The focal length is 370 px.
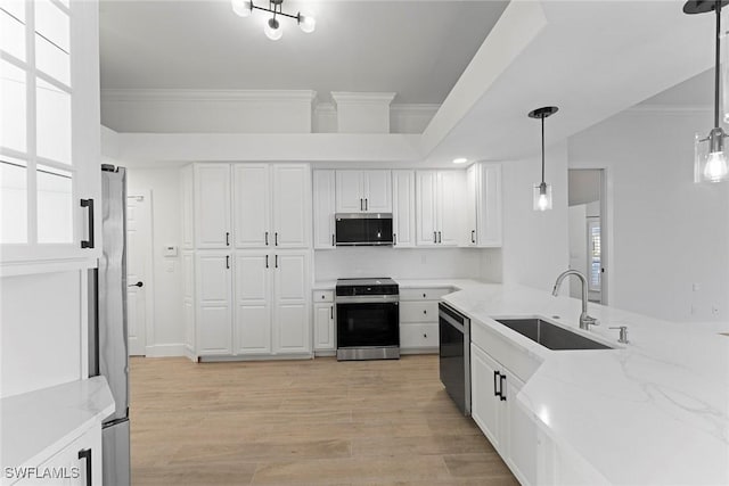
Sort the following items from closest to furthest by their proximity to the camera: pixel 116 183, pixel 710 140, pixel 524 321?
pixel 710 140 → pixel 116 183 → pixel 524 321

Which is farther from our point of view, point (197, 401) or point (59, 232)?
point (197, 401)

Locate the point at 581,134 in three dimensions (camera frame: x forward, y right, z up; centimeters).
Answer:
(484, 282, 141)

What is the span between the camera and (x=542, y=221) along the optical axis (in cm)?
443

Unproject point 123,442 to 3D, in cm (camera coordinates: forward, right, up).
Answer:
(180, -117, -97)

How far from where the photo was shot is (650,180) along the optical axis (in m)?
4.89

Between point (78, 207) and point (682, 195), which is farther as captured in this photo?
point (682, 195)

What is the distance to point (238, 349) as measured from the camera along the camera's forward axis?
14.3 ft

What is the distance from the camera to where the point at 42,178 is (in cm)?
111

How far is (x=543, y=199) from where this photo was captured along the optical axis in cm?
287

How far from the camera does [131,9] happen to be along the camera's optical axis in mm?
2871

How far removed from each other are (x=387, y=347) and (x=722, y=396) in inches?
135

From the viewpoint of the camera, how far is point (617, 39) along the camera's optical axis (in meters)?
1.71

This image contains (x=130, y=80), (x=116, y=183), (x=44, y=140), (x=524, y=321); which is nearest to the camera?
(x=44, y=140)

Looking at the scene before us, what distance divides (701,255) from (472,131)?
4089 mm

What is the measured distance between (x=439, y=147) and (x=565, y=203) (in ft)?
6.24

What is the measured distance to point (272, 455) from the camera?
7.91ft

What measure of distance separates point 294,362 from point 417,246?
6.78 ft

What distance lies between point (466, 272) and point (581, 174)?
2.36 metres

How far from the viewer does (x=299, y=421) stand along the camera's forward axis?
9.42 feet

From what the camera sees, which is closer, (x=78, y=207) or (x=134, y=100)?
(x=78, y=207)

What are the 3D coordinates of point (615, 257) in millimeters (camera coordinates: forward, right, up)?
(4871, 3293, -194)

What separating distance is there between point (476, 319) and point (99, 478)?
2024mm
